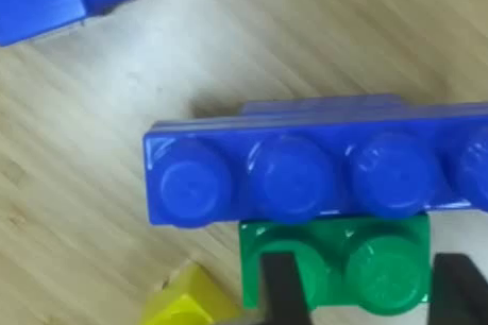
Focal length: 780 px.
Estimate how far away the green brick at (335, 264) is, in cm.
25.4
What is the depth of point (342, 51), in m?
0.316
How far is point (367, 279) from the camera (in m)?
0.238
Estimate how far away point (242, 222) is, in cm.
25.7
